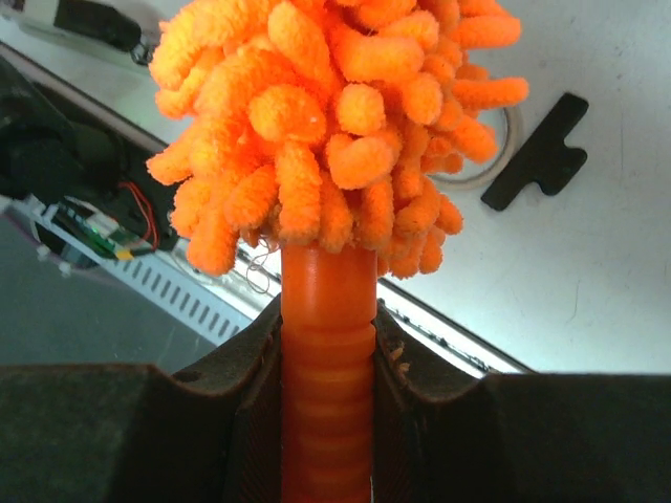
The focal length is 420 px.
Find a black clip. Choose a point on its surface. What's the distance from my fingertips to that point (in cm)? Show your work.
Where the fingertips would meet: at (329, 304), depth ≈ 14.9 cm
Black clip: at (543, 161), depth ≈ 31.0 cm
Ahead = object depth - fingertip depth = 31.0 - 14.9 = 16.1 cm
Right of the fingertips ≈ 15.9 cm
Down from the fingertips ≈ -8.8 cm
Total distance = sqrt(ahead^2 + right^2 + down^2) = sqrt(16.1^2 + 15.9^2 + (-8.8)^2) = 24.3 cm
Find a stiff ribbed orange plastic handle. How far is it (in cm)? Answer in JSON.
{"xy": [329, 303], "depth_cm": 10.1}
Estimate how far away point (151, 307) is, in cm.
38.4
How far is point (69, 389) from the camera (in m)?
0.034
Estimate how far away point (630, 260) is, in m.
0.312
